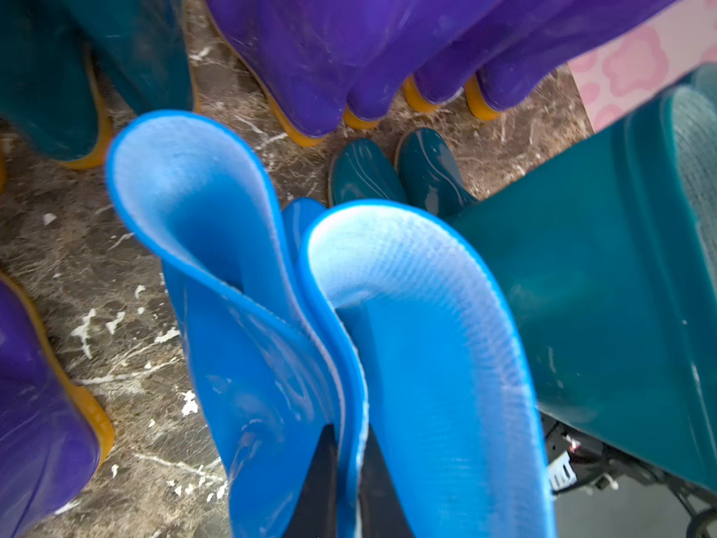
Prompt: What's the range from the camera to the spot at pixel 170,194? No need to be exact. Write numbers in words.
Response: four inches

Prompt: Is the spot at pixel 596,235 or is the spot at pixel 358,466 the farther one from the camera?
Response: the spot at pixel 596,235

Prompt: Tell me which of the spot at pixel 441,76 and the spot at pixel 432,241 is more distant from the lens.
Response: the spot at pixel 441,76

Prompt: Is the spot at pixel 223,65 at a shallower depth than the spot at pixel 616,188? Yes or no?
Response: no

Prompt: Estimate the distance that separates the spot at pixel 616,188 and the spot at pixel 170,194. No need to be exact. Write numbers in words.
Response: seven inches

